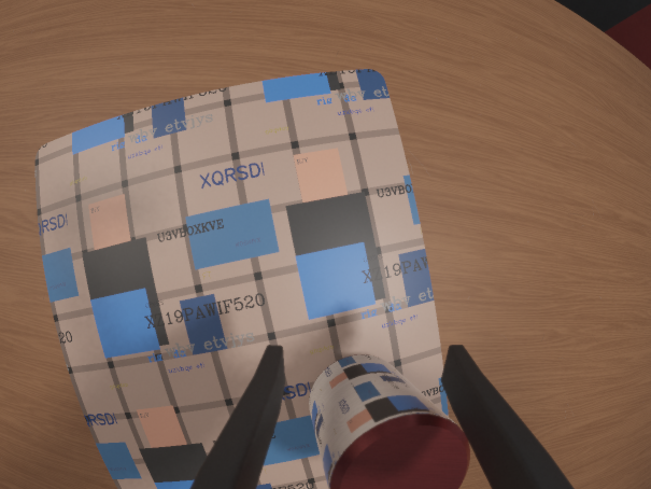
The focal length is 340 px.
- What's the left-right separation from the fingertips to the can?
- 0.8 cm right
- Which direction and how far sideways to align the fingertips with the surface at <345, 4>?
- 0.3 cm left
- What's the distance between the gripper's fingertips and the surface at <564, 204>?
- 26.9 cm
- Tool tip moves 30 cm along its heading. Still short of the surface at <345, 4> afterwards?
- Nope
